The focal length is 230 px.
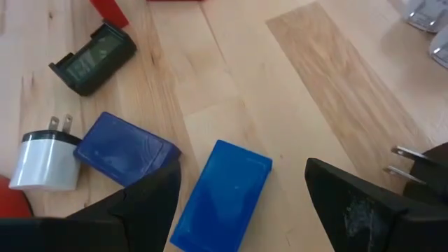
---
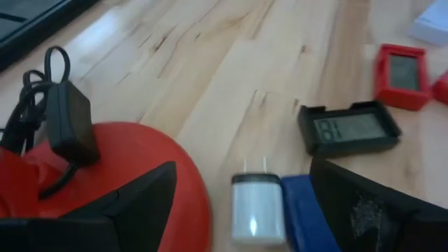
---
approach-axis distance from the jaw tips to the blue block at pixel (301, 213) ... 7 mm.
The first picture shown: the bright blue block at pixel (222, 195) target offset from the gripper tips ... Left: 11 mm, down: 20 mm, forward: 4 mm.
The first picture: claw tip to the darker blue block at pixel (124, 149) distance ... 79 mm.
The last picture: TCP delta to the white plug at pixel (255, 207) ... Right: 6 mm, down: 23 mm, forward: 0 mm.
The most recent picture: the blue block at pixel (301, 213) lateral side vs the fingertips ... Right.
